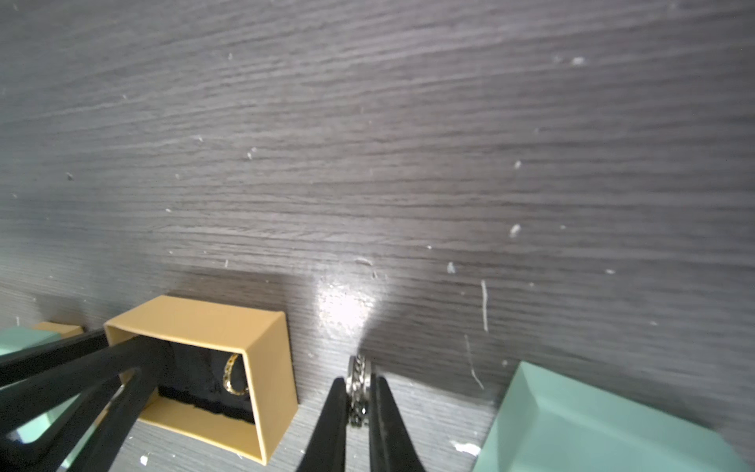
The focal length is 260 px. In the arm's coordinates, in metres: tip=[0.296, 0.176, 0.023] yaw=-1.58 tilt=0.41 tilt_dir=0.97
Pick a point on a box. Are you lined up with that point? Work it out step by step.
Box: pixel (196, 318)
Going straight down, the gripper lands at: (377, 366)
Offset right in the image: about -0.078 m
Offset up in the image: about 0.012 m
Image right, in the arm's axes = (cos(yaw), sin(yaw)) = (cos(-1.58), sin(-1.58)) = (-0.009, -1.000)
Image up, in the arm's axes = (-sin(yaw), cos(yaw)) = (1.000, -0.009)
Move = offset right * image right + offset up * image up = -0.078 * (-0.009, -1.000) + 0.012 * (1.000, -0.009) = (0.013, 0.078) m
Goal = tip + move = (0.296, 0.176) + (0.013, 0.078) = (0.309, 0.254) m
Distance to move = sqrt(0.013^2 + 0.078^2) = 0.079 m
Lined up (within 0.02 m)? 0.079 >= 0.02, so no
